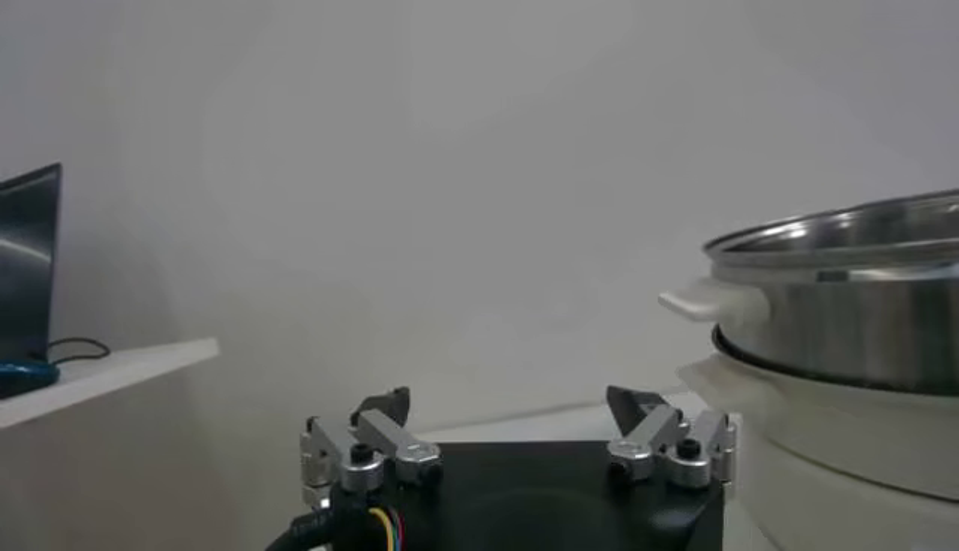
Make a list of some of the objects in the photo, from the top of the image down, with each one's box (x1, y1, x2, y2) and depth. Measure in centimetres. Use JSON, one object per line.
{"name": "black monitor", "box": [0, 165, 61, 361], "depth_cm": 65.6}
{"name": "white steamer pot", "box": [679, 353, 959, 500], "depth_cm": 24.3}
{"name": "blue computer mouse", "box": [0, 361, 60, 398], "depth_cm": 39.0}
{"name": "white steamer pot", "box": [736, 427, 959, 551], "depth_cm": 30.4}

